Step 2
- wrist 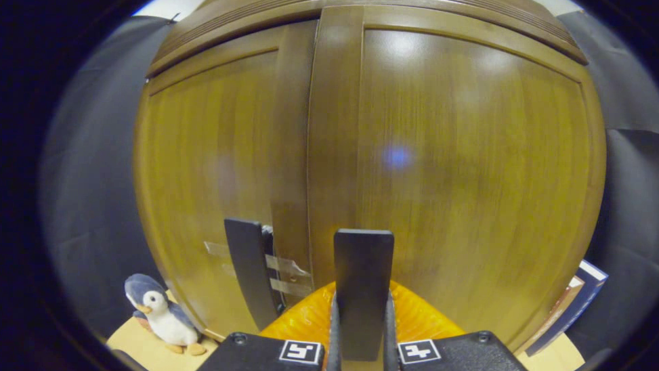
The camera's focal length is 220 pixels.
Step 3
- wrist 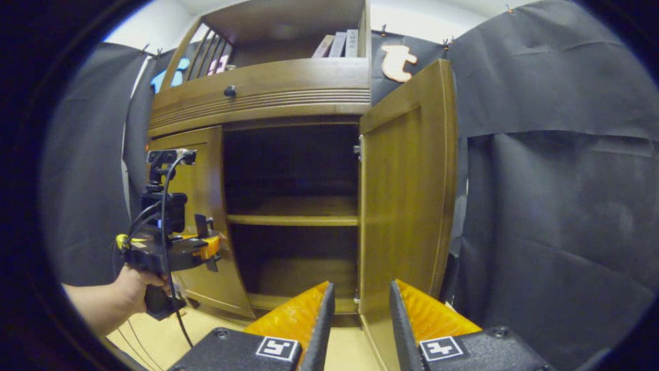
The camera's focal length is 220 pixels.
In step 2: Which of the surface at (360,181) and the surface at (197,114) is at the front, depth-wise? The surface at (360,181) sits closer.
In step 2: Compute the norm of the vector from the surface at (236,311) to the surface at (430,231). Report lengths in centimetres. Roughly 24.2 cm in a straight line.
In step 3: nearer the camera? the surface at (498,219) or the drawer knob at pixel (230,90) The drawer knob at pixel (230,90) is nearer.
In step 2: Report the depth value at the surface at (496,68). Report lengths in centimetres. Close to 9.3 cm.
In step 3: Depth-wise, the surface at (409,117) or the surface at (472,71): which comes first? The surface at (409,117) is nearer.
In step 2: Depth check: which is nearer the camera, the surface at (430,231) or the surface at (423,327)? The surface at (423,327) is the nearer one.
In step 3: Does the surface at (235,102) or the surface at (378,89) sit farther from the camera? The surface at (378,89) is the farther one.
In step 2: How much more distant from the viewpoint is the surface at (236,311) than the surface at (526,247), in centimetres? by 9.9 cm
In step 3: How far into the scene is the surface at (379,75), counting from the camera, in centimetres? It's roughly 90.3 cm from the lens.
